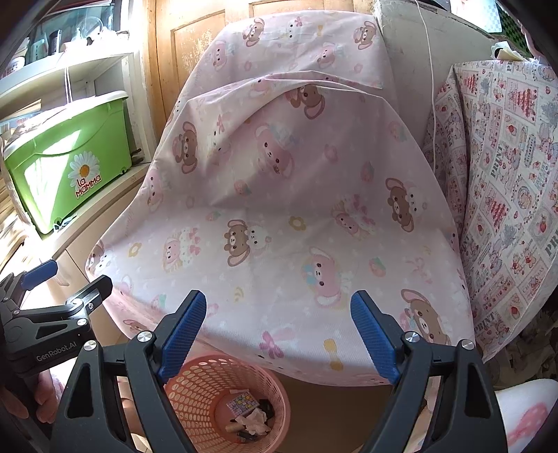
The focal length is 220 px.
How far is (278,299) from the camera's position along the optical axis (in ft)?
0.721

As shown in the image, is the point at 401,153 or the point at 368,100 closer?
the point at 368,100

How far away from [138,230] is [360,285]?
14.47 inches

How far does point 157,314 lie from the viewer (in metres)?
0.208

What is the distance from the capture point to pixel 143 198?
32.6 centimetres

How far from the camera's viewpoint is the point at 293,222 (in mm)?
327

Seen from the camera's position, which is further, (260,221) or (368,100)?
(260,221)

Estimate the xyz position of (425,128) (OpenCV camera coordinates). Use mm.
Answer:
(332, -241, 355)

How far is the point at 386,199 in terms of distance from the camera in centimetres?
31.3

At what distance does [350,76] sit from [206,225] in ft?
1.263

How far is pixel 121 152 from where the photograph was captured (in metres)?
0.517

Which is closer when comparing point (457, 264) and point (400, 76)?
point (457, 264)

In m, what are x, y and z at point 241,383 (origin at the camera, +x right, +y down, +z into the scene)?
(-0.096, 0.384, 0.449)

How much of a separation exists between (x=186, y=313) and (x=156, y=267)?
0.709 ft

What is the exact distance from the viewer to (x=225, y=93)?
0.286 metres

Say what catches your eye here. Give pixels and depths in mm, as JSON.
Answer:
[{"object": "trash", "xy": [249, 414], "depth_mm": 395}]

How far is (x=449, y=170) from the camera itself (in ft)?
1.031

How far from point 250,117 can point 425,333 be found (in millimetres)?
357
